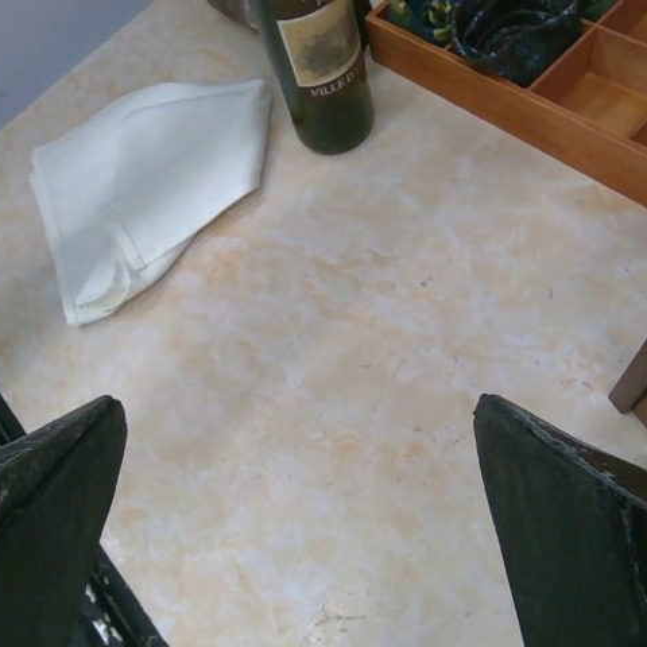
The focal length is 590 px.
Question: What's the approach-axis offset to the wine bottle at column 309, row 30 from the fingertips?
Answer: approximately 13.3 inches

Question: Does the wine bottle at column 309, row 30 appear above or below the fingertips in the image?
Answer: above

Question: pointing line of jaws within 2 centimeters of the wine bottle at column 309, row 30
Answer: no

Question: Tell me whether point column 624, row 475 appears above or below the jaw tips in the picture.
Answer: below

